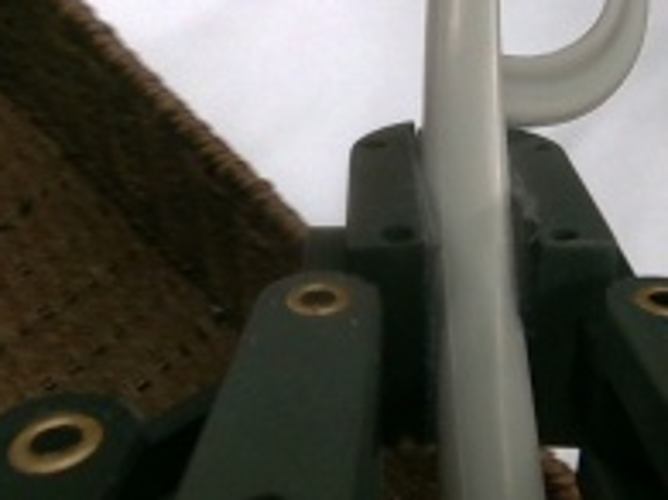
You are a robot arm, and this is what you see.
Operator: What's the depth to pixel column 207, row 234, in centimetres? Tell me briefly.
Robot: Looking through the camera, pixel column 207, row 234 is about 27.7 cm away.
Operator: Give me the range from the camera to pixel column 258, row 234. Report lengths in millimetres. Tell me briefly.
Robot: Along the camera's viewing axis, pixel column 258, row 234 is 237 mm out.
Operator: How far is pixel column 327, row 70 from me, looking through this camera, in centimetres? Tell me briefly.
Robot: Relative to the camera, pixel column 327, row 70 sits at a depth of 41.6 cm.
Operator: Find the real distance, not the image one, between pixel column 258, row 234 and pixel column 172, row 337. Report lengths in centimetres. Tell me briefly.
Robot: Pixel column 172, row 337 lies at a distance from pixel column 258, row 234 of about 10.1 cm.
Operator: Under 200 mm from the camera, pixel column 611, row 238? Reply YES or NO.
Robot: YES
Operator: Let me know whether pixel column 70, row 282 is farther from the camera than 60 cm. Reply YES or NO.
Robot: NO
